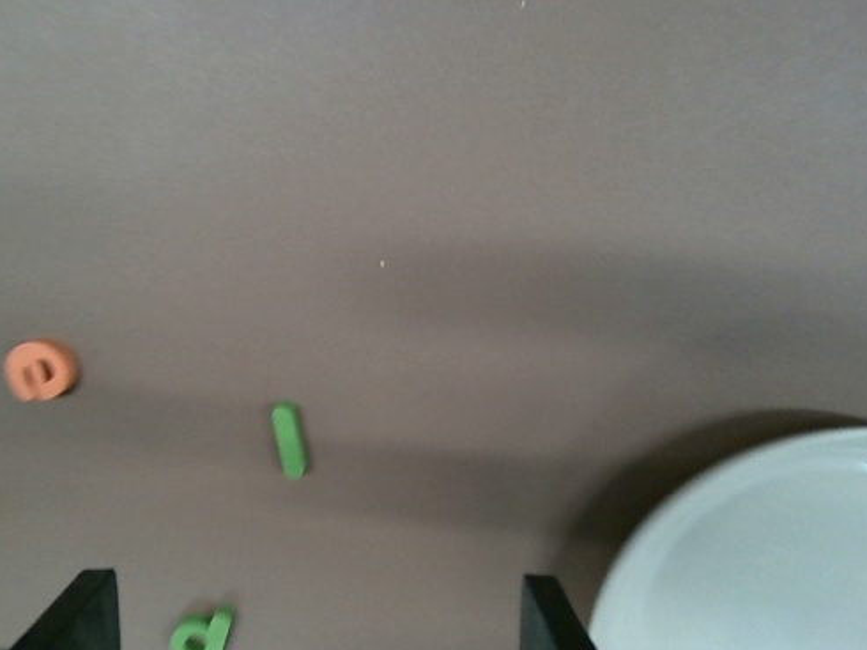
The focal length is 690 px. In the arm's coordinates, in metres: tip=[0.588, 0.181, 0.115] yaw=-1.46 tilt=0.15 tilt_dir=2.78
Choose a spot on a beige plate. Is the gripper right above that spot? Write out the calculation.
Beige plate: at (793, 567)
Spot straight below the gripper: (361, 411)
Gap right in the image ≈ 0.182 m
Gap up in the image ≈ -0.067 m
Image right, in the arm's axes = (cos(yaw), sin(yaw)) = (cos(-1.46), sin(-1.46)) = (0.111, -0.994)
Image up, in the arm's axes = (-sin(yaw), cos(yaw)) = (0.994, 0.111)
Move = gap right × image right + gap up × image up = 0.182 × (0.111, -0.994) + (-0.067) × (0.994, 0.111) = (-0.046, -0.188) m
Target = tip + move = (0.588, 0.181) + (-0.046, -0.188) = (0.542, -0.007) m
Length of the move = √((-0.046)² + (-0.188)²) = 0.194 m
Lined up (within 0.02 m)? 0.194 ≥ 0.02, so no
